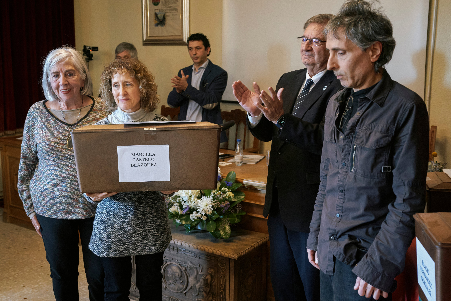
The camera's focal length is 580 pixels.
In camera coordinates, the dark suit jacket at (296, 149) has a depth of 2.67 m.
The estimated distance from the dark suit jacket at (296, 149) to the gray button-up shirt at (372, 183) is 0.60 m.
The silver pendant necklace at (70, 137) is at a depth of 2.83 m.
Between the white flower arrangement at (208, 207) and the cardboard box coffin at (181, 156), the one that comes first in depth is the cardboard box coffin.
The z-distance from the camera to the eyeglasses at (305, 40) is 2.66 m.
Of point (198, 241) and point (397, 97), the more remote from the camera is point (198, 241).
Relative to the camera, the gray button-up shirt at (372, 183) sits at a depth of 2.12 m.
